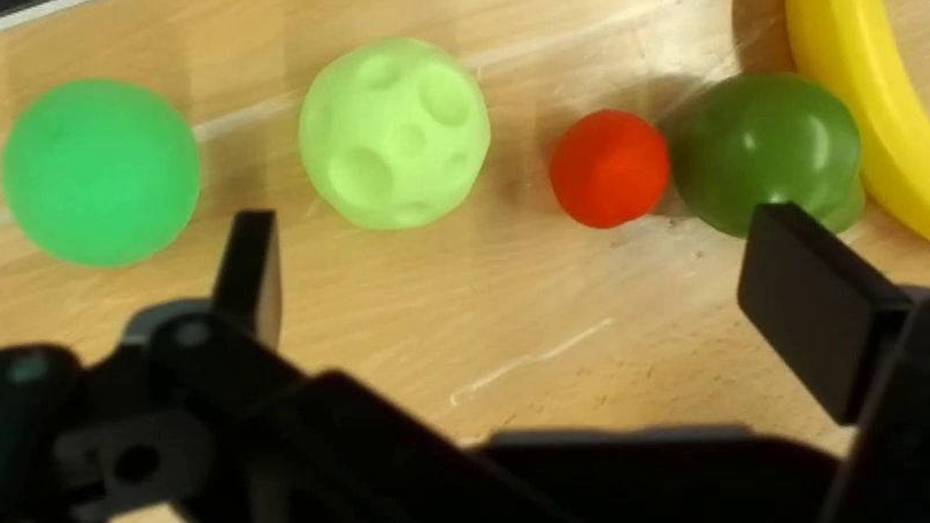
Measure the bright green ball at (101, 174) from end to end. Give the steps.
Real span ≈ 5.8 cm
Endpoints: (1, 174), (200, 174)
Span in the image = 200 - 1 = 199 px
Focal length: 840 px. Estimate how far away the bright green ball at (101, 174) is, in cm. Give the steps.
Depth = focal length × real span / span in the image = 840 × 5.8 / 199 = 24.5 cm
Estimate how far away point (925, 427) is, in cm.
8.4
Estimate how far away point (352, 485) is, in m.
0.08
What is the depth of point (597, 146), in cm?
30.5
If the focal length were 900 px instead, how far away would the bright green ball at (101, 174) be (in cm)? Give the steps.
Depth = focal length × real span / span in the image = 900 × 5.8 / 199 = 26.2 cm
